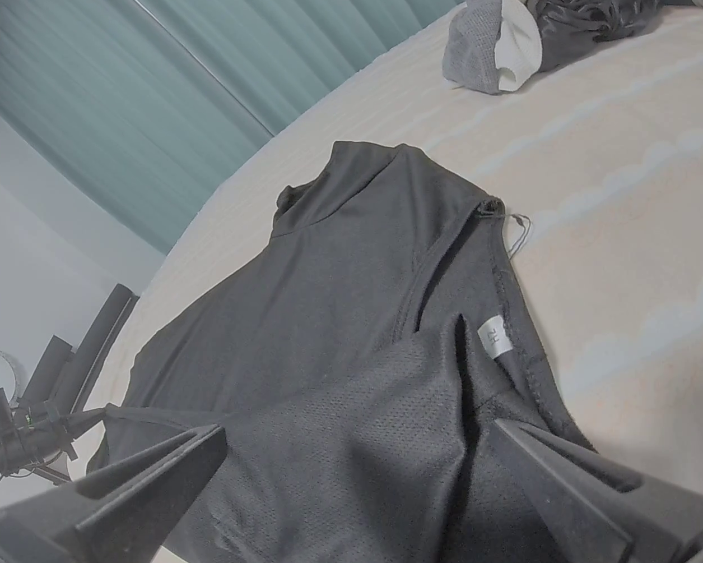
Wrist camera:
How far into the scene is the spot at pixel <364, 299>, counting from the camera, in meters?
0.183
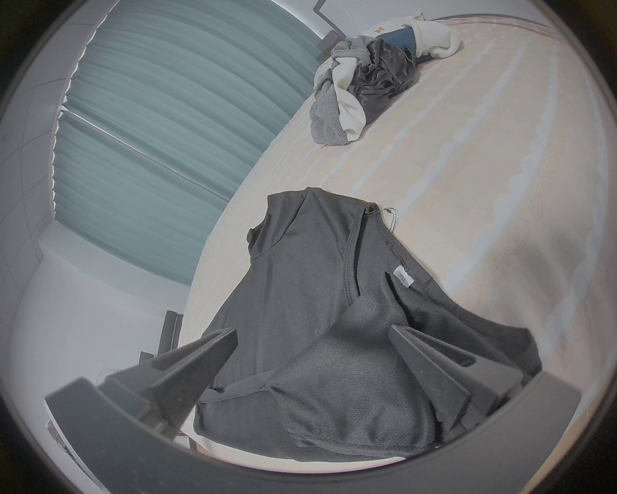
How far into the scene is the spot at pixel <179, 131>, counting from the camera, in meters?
1.050
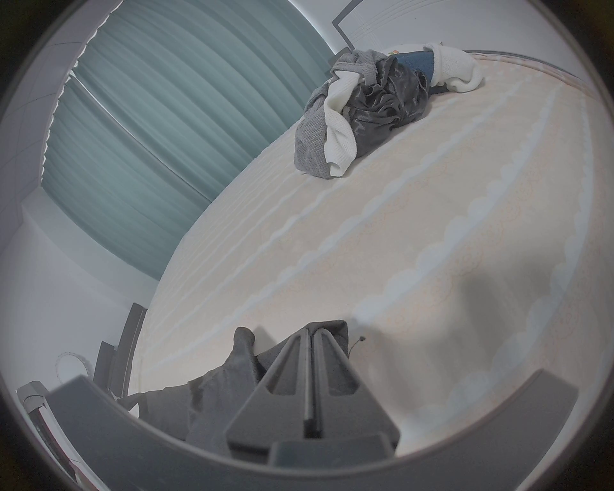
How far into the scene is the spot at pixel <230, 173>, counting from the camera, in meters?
1.397
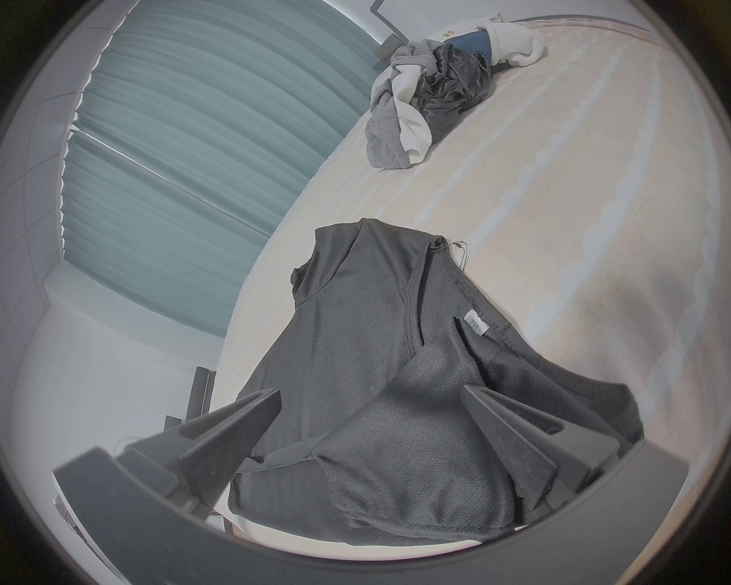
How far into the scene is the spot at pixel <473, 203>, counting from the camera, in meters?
0.158
